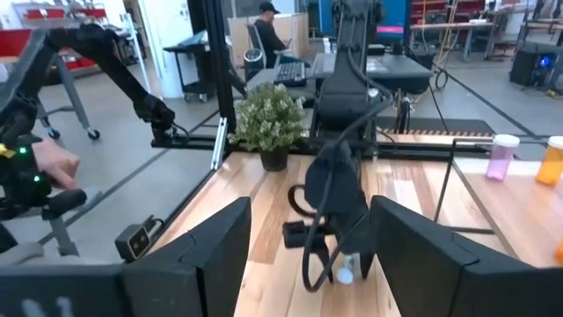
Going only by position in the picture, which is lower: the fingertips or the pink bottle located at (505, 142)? The fingertips.
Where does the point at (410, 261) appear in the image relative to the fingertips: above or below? Below.
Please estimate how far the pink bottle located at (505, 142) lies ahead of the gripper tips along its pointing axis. About 26.3 cm.
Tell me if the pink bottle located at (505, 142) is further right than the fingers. Yes.
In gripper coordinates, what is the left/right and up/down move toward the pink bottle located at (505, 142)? 28.1 cm to the right, then 5.4 cm down.
